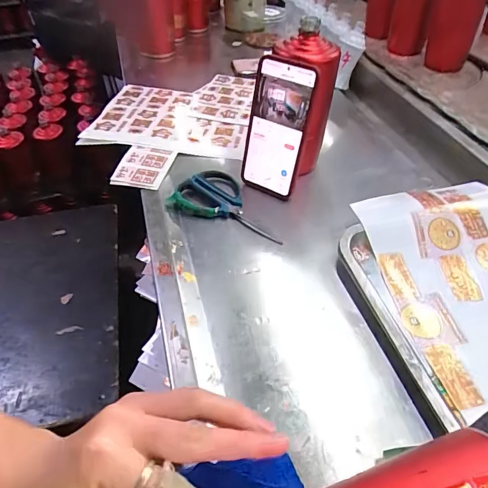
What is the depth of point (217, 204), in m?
0.518
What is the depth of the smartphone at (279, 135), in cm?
51.0
